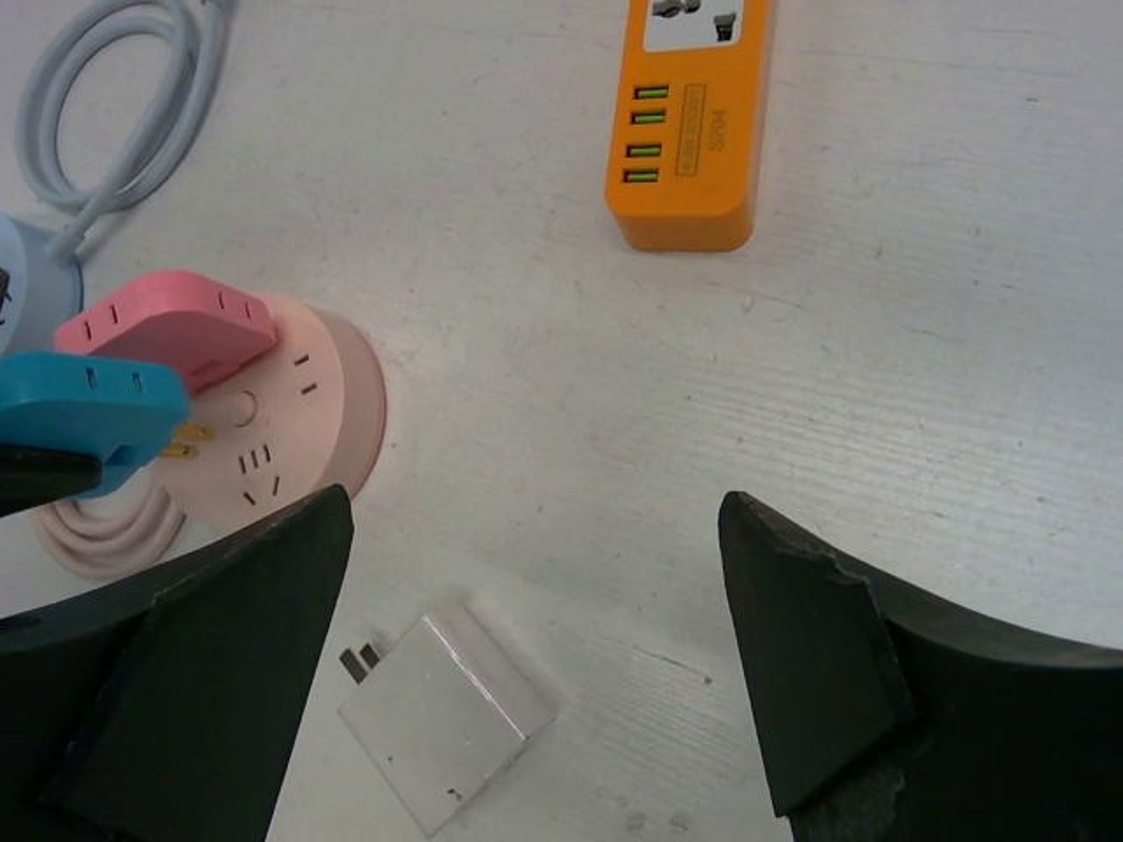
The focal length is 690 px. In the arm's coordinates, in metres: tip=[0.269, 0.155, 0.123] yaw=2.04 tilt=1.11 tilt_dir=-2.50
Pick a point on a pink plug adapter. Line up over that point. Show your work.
Pink plug adapter: at (181, 320)
Going straight down, the gripper lands at: (644, 531)
Gap right in the picture: about -0.141 m
Gap up in the picture: about 0.069 m
Picture right, in the arm's axes = (cos(yaw), sin(yaw)) = (cos(2.04), sin(2.04)) = (-0.452, 0.892)
Picture up, in the arm's axes = (-sin(yaw), cos(yaw)) = (-0.892, -0.452)
Move = gap right * picture right + gap up * picture up = -0.141 * (-0.452, 0.892) + 0.069 * (-0.892, -0.452) = (0.002, -0.157) m
Goal = tip + move = (0.269, 0.155) + (0.002, -0.157) = (0.271, -0.002) m
Length of the move = sqrt(0.002^2 + (-0.157)^2) = 0.157 m
Lined up before the move (within 0.02 m)? 0.157 >= 0.02, so no
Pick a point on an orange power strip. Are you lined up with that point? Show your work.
Orange power strip: at (685, 158)
Going straight down, the gripper lands at: (644, 531)
Gap right in the picture: about 0.024 m
Gap up in the picture: about 0.123 m
Picture right, in the arm's axes = (cos(yaw), sin(yaw)) = (cos(2.04), sin(2.04)) = (-0.452, 0.892)
Picture up, in the arm's axes = (-sin(yaw), cos(yaw)) = (-0.892, -0.452)
Move = gap right * picture right + gap up * picture up = 0.024 * (-0.452, 0.892) + 0.123 * (-0.892, -0.452) = (-0.121, -0.034) m
Goal = tip + move = (0.269, 0.155) + (-0.121, -0.034) = (0.148, 0.121) m
Length of the move = sqrt((-0.121)^2 + (-0.034)^2) = 0.126 m
Lined up (within 0.02 m)? 0.126 >= 0.02, so no
